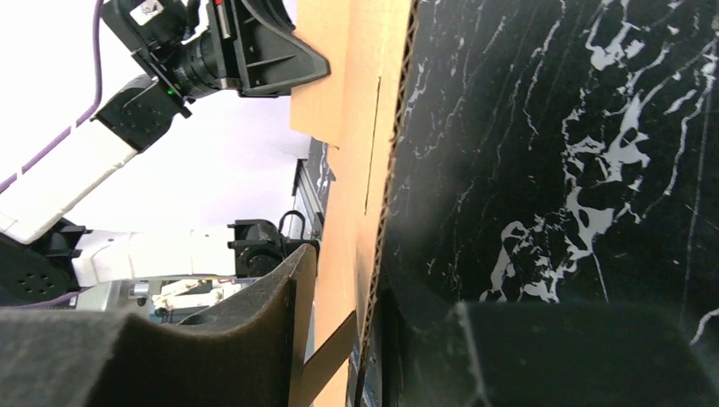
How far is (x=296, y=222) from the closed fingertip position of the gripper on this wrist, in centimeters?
66.5

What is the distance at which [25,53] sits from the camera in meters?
0.591

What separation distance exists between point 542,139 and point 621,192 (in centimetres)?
5.8

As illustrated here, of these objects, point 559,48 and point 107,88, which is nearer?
point 559,48

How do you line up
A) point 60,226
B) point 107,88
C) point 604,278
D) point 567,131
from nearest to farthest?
point 604,278 → point 567,131 → point 60,226 → point 107,88

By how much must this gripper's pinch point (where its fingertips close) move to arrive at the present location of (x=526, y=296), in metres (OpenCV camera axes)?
(0.107, 0.036, 0.069)

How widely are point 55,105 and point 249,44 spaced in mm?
531

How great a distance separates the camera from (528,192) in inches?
8.75

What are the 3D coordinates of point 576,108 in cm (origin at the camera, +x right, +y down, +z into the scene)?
(11.6, -5.3, 19.5)

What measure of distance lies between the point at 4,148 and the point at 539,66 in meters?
0.844

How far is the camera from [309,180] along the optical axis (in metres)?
0.765

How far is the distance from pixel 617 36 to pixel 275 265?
18.69 inches

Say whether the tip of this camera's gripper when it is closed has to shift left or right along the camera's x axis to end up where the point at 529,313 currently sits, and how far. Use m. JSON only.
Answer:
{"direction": "right", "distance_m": 0.023}

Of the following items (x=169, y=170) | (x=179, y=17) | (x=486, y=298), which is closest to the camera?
(x=486, y=298)

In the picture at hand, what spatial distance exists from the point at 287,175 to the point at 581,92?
0.706m

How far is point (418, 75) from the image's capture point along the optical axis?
1.180 ft

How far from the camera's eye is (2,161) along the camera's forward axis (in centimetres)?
64.6

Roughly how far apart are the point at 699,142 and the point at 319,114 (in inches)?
10.22

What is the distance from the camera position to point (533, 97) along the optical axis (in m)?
0.223

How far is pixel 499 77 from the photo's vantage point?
0.252 metres

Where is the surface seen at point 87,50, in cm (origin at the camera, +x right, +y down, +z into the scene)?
(-46.1, -26.5, 61.5)

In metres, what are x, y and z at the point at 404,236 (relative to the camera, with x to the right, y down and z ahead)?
(0.044, 0.028, 0.364)

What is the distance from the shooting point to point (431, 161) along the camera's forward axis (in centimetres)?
32.6

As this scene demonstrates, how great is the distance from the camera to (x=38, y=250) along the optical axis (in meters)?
0.434

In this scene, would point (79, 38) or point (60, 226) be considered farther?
point (79, 38)

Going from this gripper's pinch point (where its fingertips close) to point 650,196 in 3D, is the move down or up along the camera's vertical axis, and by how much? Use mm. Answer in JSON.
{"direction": "up", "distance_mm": 22}

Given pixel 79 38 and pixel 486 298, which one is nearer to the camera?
pixel 486 298
